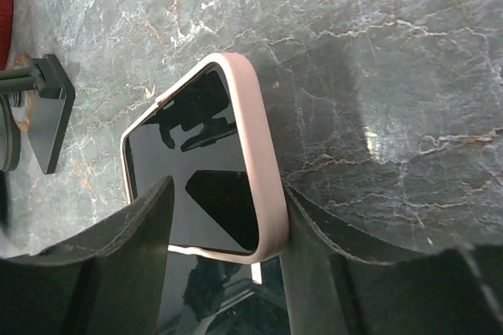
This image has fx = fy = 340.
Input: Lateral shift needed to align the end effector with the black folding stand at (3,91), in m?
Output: 0.192m to the left
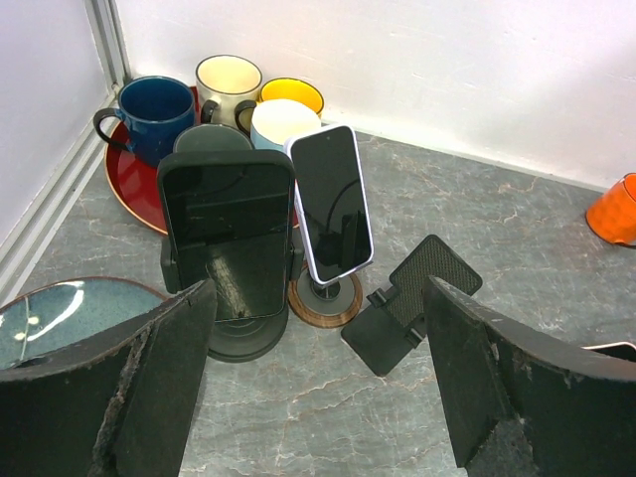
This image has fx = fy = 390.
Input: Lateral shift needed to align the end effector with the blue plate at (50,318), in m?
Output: 0.268m to the left
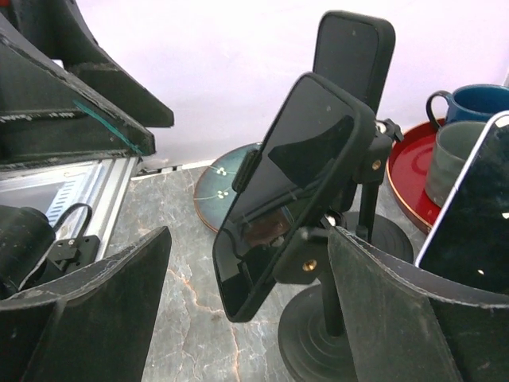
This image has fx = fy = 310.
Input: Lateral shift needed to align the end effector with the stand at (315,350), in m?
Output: 0.060m to the right
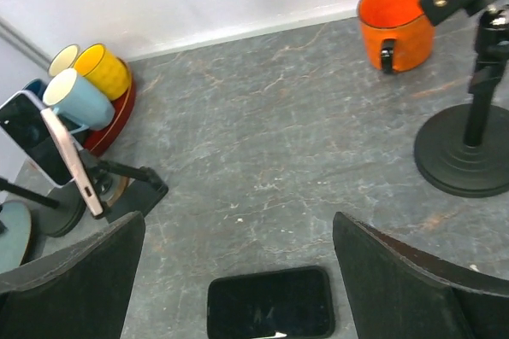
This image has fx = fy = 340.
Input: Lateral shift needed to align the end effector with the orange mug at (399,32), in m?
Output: 0.184m to the right
